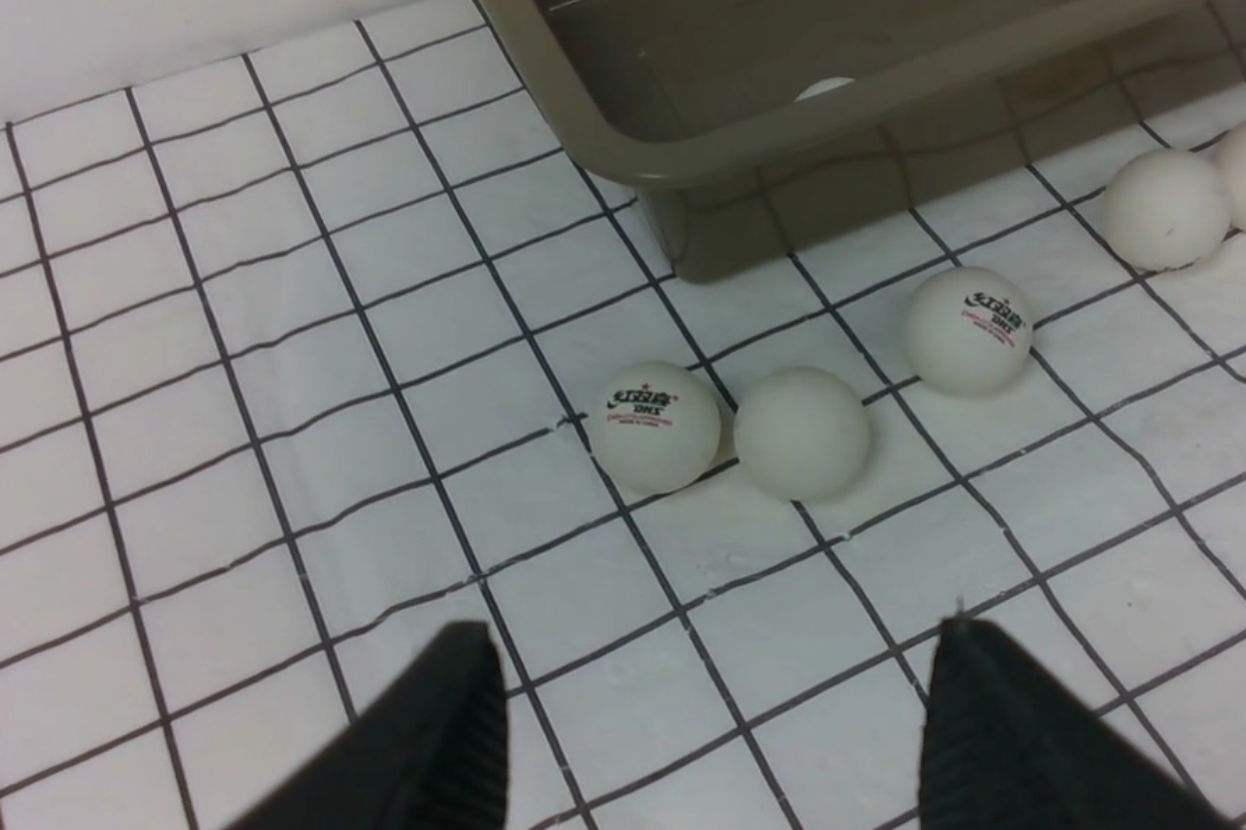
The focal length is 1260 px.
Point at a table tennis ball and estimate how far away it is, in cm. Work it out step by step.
Location: (801, 416)
Edges: (734, 433), (871, 433)
Apparent size = 871 − 734 = 137 px
Actual size ≈ 4.0 cm
Depth = focal length × actual size ÷ apparent size = 1260 × 4.0 ÷ 137 = 36.8 cm
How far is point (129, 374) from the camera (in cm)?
42.4
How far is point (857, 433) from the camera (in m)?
0.363
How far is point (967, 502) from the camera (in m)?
0.376
